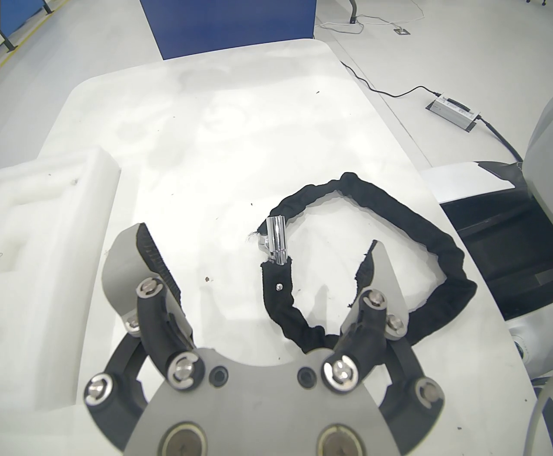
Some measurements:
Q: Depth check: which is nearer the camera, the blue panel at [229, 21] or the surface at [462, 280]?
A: surface at [462, 280]
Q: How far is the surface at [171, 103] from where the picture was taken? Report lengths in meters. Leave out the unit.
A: 0.381
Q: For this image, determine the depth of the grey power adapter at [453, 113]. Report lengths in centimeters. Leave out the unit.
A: 113.0
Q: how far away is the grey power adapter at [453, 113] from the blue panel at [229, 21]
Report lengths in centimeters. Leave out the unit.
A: 138.8
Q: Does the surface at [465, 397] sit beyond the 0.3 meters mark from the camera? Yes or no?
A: no
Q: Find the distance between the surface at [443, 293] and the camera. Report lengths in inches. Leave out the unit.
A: 7.3
